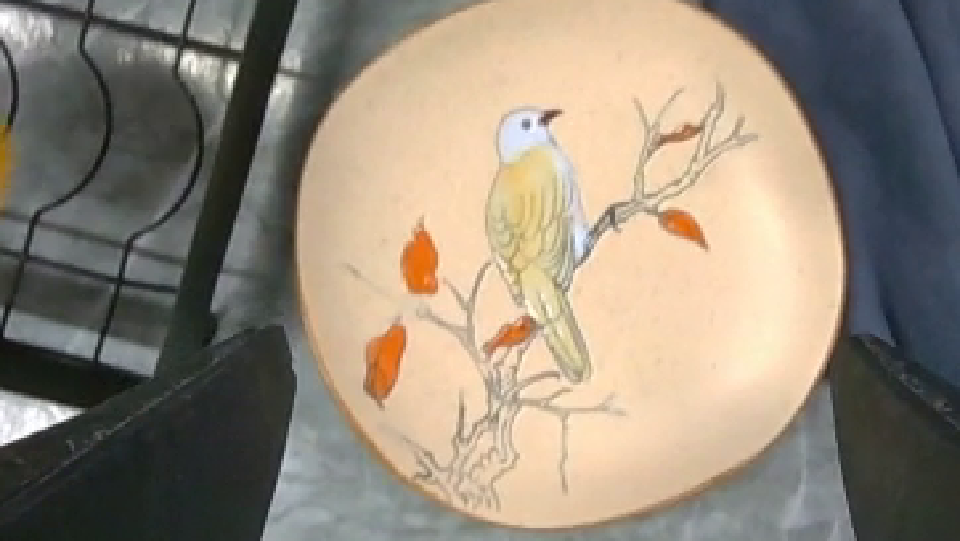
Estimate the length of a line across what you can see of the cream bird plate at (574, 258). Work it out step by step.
Real span ~ 20.1 cm
Edge pixels: (305, 327), (832, 183)
Span in the image = sqrt((832 - 305)**2 + (327 - 183)**2) = 546 px
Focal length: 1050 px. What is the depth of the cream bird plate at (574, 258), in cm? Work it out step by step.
Depth = focal length * real span / span in the image = 1050 * 20.1 / 546 = 38.7 cm
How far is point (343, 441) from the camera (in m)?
0.41
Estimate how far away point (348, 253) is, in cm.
38.7
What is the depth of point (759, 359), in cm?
39.5
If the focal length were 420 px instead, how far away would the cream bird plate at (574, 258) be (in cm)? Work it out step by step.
Depth = focal length * real span / span in the image = 420 * 20.1 / 546 = 15.5 cm
